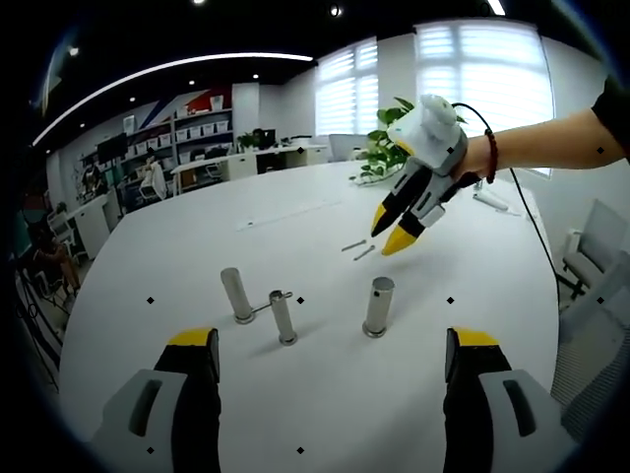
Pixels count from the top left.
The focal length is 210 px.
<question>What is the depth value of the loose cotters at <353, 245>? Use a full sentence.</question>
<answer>The distance between the lens and the loose cotters at <353, 245> is 35.6 centimetres.</answer>
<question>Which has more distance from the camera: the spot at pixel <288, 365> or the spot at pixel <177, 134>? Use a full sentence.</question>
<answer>Of the pair the spot at pixel <177, 134> and the spot at pixel <288, 365>, the one farther out is the spot at pixel <177, 134>.</answer>
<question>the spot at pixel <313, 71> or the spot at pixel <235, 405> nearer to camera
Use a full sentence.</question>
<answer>For the spot at pixel <313, 71> versus the spot at pixel <235, 405>, closer to the camera is the spot at pixel <235, 405>.</answer>
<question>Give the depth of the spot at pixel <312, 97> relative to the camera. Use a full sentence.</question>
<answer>The camera is separated from the spot at pixel <312, 97> by 394.3 centimetres.</answer>
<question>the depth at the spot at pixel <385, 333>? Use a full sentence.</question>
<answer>The spot at pixel <385, 333> has a depth from the camera of 19.7 centimetres.</answer>
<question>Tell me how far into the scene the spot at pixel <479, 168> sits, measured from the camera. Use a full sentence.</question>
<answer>The photo places the spot at pixel <479, 168> at a depth of 18.9 centimetres.</answer>
